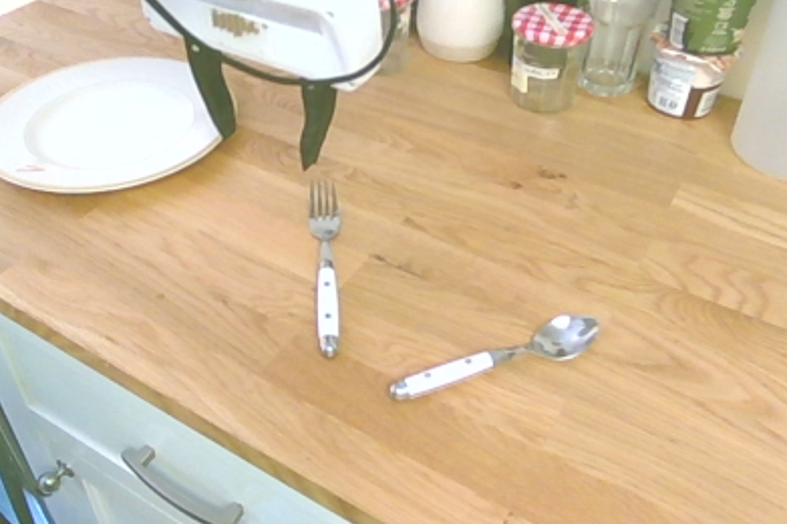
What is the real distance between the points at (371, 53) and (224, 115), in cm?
17.0
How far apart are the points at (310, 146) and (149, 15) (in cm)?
16.1
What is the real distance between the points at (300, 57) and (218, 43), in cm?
7.7
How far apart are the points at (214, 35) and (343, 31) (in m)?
0.124
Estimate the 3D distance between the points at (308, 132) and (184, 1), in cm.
13.4
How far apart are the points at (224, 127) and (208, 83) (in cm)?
4.3
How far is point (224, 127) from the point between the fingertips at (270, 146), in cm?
4.2
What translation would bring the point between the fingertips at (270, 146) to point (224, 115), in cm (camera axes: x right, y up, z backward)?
-3.8, 2.5, 0.3
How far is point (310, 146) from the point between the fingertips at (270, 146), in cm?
5.7
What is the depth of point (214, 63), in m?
0.629
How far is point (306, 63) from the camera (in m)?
0.563
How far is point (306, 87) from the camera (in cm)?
58.8
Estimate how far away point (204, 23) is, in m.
0.594
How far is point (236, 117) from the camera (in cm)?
68.1
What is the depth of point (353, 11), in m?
0.520
